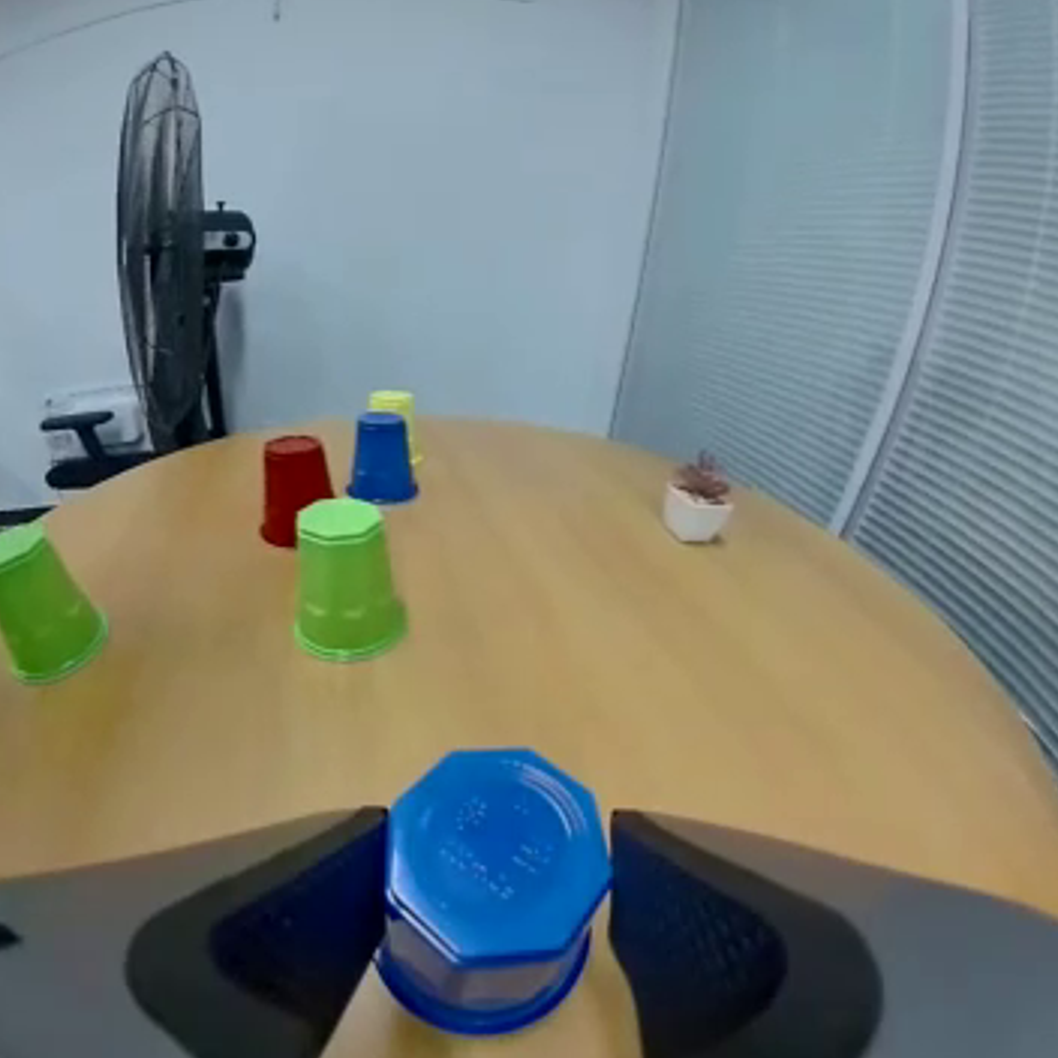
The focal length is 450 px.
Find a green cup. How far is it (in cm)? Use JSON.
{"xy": [350, 605], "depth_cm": 24.5}
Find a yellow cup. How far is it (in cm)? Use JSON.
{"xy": [398, 398], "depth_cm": 48.3}
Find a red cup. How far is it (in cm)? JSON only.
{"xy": [296, 461], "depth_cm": 31.8}
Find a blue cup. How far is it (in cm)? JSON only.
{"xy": [383, 458], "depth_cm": 40.7}
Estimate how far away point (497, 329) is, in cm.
158.0
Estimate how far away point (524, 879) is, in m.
0.082
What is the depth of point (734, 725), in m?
0.246
